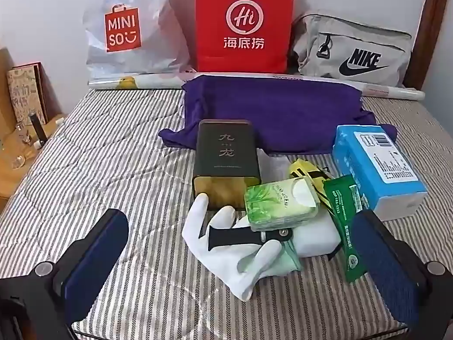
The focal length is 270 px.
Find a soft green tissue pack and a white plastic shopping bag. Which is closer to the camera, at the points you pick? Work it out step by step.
Soft green tissue pack: at (289, 202), depth ≈ 27.3 cm
White plastic shopping bag: at (132, 28), depth ≈ 50.8 cm
Compare the depths: 27.3 < 50.8
Closer to the camera: soft green tissue pack
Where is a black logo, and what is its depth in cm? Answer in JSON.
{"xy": [364, 59], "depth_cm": 60.6}
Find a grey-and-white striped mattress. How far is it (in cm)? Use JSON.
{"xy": [159, 305], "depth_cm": 22.6}
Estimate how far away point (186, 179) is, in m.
0.376
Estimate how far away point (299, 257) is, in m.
0.273
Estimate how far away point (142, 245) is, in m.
0.282
